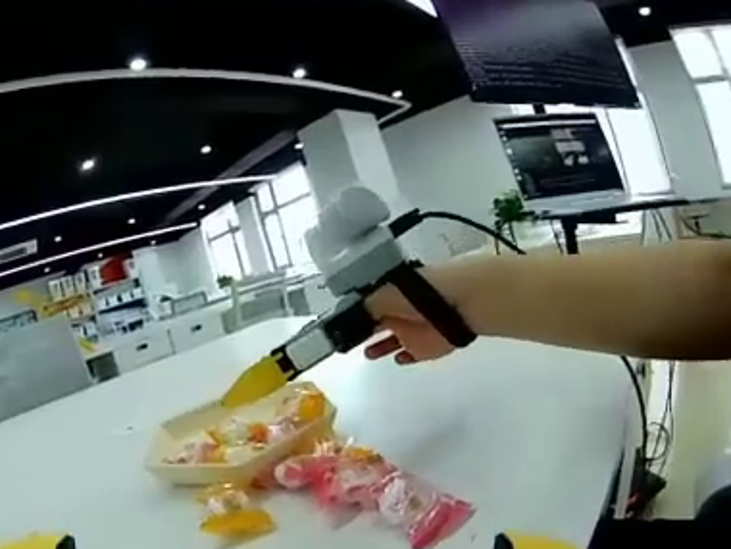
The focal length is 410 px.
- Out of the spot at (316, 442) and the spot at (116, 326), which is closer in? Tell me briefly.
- The spot at (316, 442) is closer.
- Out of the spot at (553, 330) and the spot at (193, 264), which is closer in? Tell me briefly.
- The spot at (553, 330) is closer.
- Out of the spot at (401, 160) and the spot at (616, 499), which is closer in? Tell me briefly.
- The spot at (616, 499) is closer.
